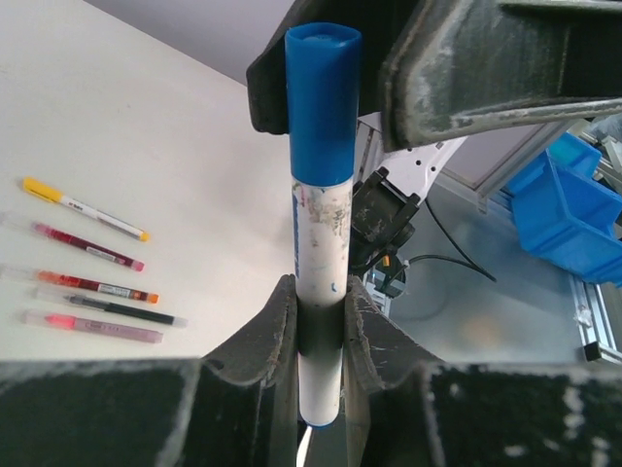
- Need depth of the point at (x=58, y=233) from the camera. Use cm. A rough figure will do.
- ~45 cm
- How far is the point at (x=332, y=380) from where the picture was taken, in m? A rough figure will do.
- ~0.14 m
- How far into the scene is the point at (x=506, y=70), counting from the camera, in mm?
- ~86 mm
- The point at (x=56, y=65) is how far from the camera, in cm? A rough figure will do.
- ~58 cm
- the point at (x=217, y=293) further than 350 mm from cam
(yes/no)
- yes
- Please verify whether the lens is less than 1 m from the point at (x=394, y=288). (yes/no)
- yes
